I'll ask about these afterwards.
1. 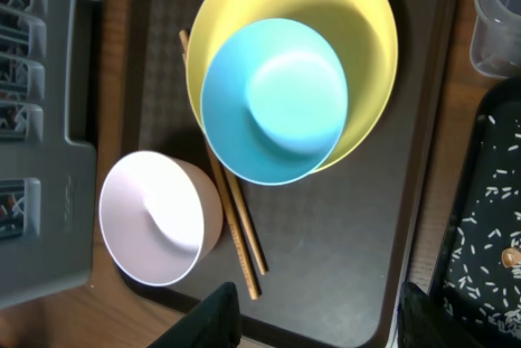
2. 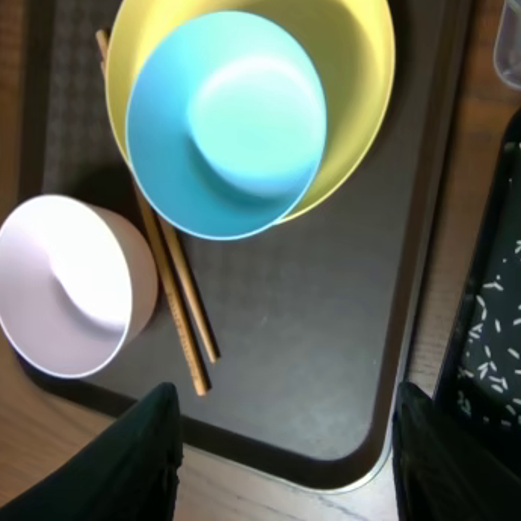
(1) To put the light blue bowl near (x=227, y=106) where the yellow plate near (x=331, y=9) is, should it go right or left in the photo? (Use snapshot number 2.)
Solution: right
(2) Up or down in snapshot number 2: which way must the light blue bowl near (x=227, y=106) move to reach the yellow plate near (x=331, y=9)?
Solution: up
